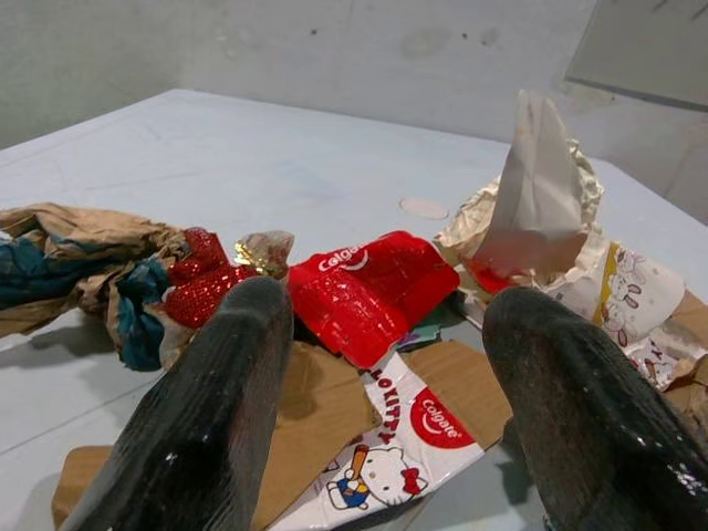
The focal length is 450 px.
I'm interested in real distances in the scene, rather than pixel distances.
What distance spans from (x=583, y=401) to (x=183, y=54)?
0.911 metres

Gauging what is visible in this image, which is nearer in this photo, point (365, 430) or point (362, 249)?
point (365, 430)

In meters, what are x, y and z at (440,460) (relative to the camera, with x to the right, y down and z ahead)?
(0.030, 0.072, 0.164)

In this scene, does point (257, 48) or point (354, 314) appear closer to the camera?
point (354, 314)

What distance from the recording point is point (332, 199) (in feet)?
1.369

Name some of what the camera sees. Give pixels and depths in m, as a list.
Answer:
- Hello Kitty carton (382, 459): 0.168 m

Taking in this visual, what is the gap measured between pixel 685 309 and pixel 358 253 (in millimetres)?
216

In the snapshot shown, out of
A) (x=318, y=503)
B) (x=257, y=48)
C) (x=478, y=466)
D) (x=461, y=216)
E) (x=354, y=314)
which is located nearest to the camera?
(x=318, y=503)

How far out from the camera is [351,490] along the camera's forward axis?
0.155 meters

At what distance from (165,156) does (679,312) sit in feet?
1.478

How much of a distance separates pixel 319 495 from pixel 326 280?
0.110m

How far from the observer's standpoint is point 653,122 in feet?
2.767

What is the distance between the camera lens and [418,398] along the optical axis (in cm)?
19.2

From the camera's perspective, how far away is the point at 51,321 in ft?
0.656

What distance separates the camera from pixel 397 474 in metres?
0.162

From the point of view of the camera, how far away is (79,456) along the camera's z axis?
0.142m

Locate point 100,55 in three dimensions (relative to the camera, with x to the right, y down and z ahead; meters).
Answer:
(-0.476, -0.385, 0.823)

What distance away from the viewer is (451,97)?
2.716 ft
